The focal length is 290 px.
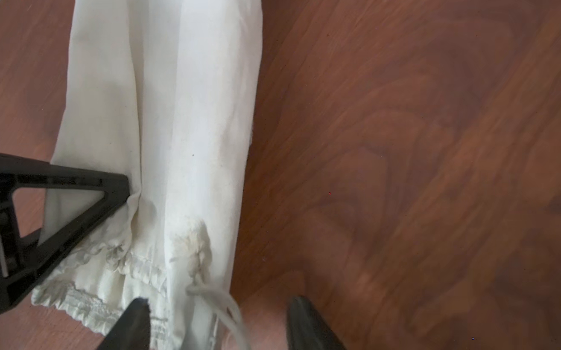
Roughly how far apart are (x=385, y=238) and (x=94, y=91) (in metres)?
0.16

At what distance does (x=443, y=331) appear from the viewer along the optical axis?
4.88 inches

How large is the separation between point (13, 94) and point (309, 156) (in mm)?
321

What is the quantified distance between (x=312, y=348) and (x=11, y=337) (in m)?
0.23

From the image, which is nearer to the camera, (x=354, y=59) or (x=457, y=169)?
(x=457, y=169)

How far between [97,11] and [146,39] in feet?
0.10

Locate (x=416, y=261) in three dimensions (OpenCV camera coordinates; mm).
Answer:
(51, 31, 130)

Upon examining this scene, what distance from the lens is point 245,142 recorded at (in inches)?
4.95

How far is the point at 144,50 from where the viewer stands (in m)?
0.16

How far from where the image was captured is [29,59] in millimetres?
254

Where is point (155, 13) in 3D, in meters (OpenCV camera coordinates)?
(-0.073, -0.089, 0.151)

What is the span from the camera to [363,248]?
135 millimetres

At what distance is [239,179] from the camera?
0.12 metres

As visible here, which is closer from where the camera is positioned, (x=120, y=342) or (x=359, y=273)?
(x=120, y=342)

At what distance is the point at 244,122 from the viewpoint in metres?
0.12

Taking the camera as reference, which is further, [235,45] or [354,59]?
[354,59]

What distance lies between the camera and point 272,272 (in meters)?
0.14
